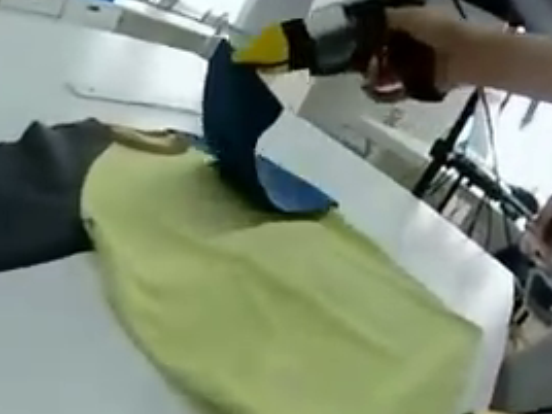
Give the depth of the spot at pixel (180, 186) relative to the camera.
It's roughly 40.4 cm from the lens.

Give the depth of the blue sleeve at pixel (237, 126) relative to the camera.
It's roughly 37.4 cm from the lens.

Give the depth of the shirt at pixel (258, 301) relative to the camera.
It's roughly 30.0 cm from the lens.

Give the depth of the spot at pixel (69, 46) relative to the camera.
It's roughly 74.5 cm from the lens.

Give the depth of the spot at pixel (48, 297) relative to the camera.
It's roughly 20.6 cm from the lens.

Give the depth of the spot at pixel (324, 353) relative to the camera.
It's roughly 28.5 cm from the lens.

